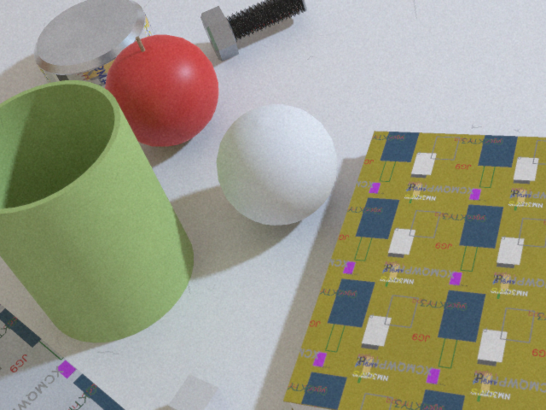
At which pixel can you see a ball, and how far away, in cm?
[276, 164], 45.4 cm

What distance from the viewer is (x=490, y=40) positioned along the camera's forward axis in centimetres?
56.0

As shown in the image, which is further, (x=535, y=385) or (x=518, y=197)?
(x=518, y=197)

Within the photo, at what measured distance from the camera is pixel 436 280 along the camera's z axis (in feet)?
1.417

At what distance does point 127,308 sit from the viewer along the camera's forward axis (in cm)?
46.4

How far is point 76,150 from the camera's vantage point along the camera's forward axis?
0.494 metres

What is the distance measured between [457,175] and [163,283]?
168 mm

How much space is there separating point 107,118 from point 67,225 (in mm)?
77

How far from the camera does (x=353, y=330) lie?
42.5cm

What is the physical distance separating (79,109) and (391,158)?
0.567ft

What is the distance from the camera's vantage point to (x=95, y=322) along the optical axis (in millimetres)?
466

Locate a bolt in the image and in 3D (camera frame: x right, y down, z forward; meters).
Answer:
[246,23], at (-0.019, -0.125, 0.609)

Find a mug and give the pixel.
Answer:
(85, 231)

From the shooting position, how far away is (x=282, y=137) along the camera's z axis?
457 millimetres

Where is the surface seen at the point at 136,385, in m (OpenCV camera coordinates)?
(-0.071, 0.093, 0.456)

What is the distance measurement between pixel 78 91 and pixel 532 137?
0.799 ft

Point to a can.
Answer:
(89, 39)

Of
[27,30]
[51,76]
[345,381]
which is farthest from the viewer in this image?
[27,30]

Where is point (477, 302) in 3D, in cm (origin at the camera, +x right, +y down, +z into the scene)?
(9.7, 4.6, 41.8)

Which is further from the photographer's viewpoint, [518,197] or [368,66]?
[368,66]

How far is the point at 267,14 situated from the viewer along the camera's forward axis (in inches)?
24.04
